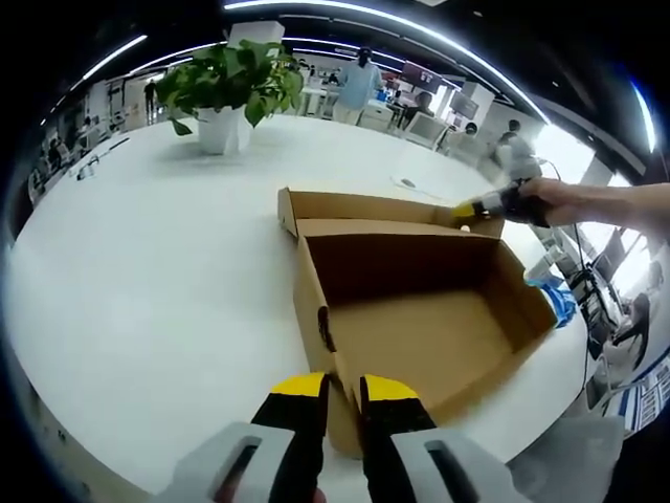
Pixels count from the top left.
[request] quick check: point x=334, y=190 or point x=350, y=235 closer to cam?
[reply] Point x=350, y=235.
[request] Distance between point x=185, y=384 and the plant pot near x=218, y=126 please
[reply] They're about 49.1cm apart.
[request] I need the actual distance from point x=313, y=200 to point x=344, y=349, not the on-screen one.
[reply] approx 20.1cm
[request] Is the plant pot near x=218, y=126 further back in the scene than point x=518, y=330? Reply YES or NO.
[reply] YES
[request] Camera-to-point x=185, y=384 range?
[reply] 14.0cm.
